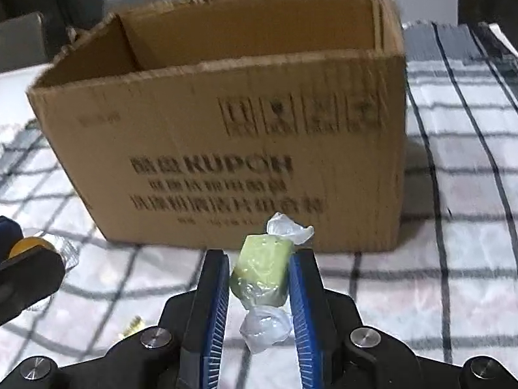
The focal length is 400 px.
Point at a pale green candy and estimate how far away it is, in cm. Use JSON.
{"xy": [258, 279], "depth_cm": 12.5}
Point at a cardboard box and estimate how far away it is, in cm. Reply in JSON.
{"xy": [188, 119], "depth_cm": 21.8}
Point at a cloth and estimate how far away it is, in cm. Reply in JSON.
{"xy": [511, 261], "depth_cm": 23.3}
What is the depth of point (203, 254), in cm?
29.8
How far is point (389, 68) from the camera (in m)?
0.179
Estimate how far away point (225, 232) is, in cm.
27.8
